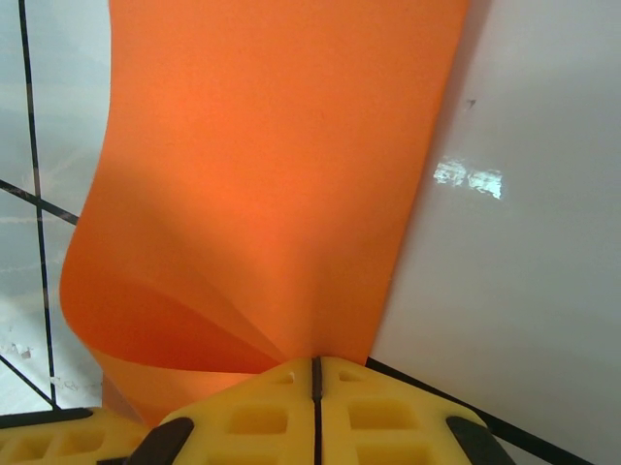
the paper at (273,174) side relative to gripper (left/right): Left.
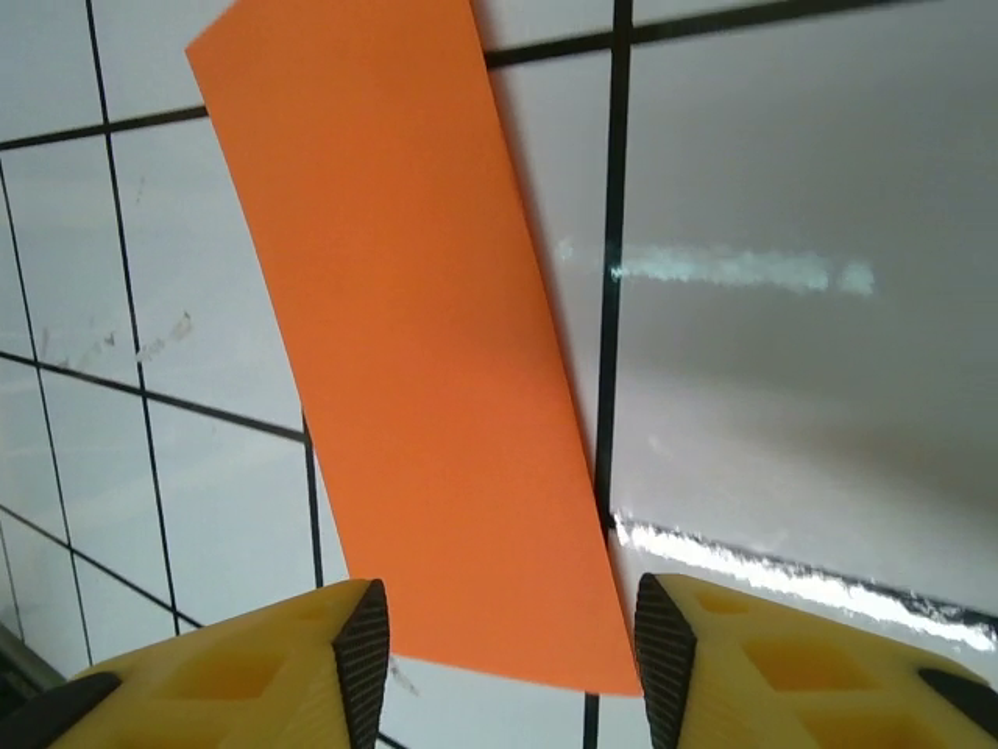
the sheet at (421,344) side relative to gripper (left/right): Left.
